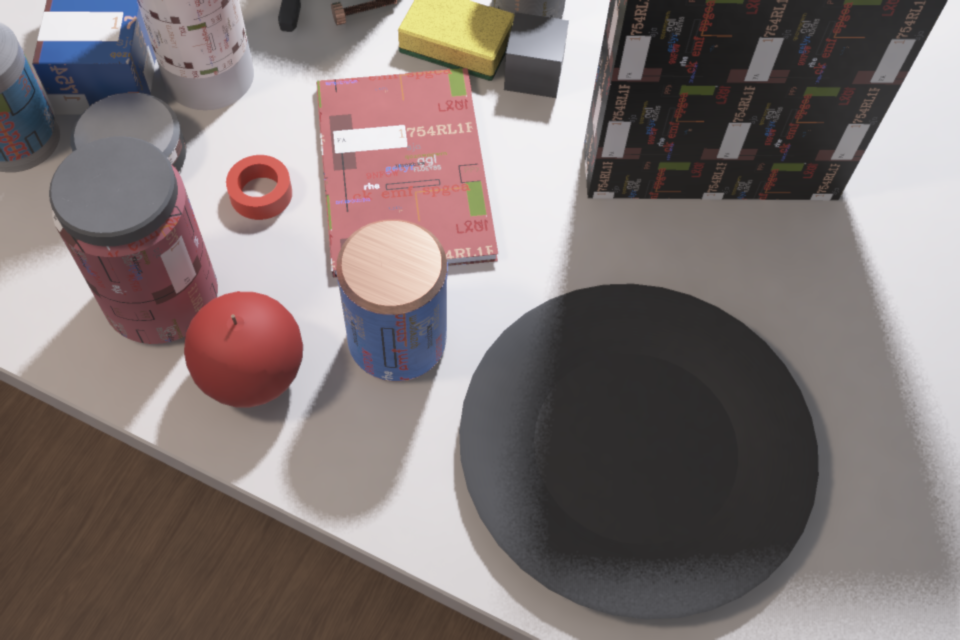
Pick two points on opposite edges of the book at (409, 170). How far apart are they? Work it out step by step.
True size ≈ 12.8 cm
Opposite edges: (324, 179), (482, 163)
Apparent size = √((482 - 324)² + (179 - 163)²) = 159 px
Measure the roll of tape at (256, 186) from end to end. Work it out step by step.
True size ≈ 4.9 cm
Opposite edges: (228, 194), (289, 179)
Apparent size = √((289 - 228)² + (194 - 179)²) = 63 px
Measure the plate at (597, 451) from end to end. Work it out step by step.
True size ≈ 25.2 cm
Opposite edges: (460, 451), (817, 451)
Apparent size = 817 - 460 = 357 px
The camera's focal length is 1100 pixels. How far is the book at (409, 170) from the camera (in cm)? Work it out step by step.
Distance from the camera = focal length · true size / apparent size = 1100 · 12.8 / 159 = 88.6 cm
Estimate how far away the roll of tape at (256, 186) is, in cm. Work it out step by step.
Distance from the camera = focal length · true size / apparent size = 1100 · 4.9 / 63 = 85.6 cm
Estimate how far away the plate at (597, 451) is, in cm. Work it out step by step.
Distance from the camera = focal length · true size / apparent size = 1100 · 25.2 / 357 = 77.6 cm
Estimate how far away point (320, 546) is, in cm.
162.0
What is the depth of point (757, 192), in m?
0.89
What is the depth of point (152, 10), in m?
0.83
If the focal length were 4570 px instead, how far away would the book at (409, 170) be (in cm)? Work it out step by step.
Distance from the camera = focal length · true size / apparent size = 4570 · 12.8 / 159 = 367.9 cm
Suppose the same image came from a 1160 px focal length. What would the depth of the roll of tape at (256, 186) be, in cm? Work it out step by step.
Distance from the camera = focal length · true size / apparent size = 1160 · 4.9 / 63 = 90.2 cm
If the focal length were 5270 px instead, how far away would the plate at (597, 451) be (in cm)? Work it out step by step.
Distance from the camera = focal length · true size / apparent size = 5270 · 25.2 / 357 = 372.0 cm
